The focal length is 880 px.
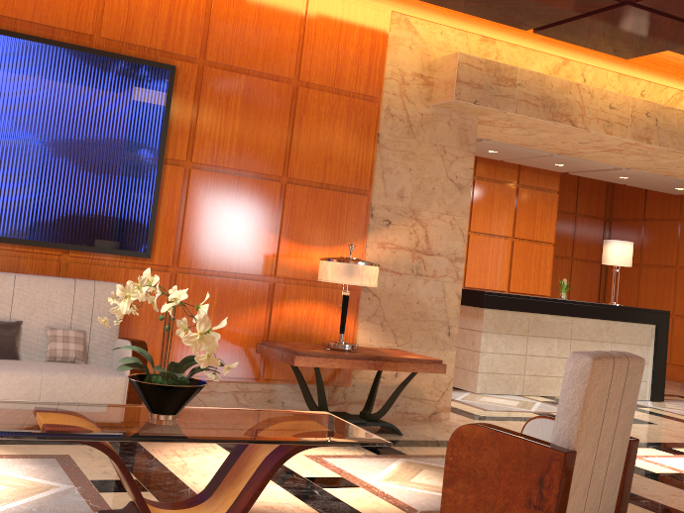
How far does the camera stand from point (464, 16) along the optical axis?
781 cm

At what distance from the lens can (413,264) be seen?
7.66 m

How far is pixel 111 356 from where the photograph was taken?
6.14 metres

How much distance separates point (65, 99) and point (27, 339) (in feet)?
5.52

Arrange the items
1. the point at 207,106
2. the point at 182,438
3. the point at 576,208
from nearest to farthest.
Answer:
the point at 182,438 < the point at 207,106 < the point at 576,208

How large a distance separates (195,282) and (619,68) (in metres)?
4.83

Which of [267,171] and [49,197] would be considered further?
[267,171]

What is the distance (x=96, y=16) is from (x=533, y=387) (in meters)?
6.55

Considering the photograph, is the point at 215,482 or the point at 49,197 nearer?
the point at 215,482

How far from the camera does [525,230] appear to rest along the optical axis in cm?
1305

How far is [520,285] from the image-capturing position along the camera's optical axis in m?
13.0

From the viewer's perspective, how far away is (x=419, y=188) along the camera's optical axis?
25.1 ft

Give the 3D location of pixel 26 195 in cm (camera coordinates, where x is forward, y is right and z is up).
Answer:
(610, -218, 42)

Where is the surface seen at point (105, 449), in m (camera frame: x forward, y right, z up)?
(3.42, -0.89, -0.72)

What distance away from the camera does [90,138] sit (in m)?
6.28

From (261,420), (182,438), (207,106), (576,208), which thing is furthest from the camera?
(576,208)

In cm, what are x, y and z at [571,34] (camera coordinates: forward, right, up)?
(691, 185, 179)

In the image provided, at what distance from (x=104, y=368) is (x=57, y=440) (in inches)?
107

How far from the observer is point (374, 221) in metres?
7.47

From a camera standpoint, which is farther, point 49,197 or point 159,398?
point 49,197

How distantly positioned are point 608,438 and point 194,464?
2424mm

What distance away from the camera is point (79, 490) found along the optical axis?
438 cm

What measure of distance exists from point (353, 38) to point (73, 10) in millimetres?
2275
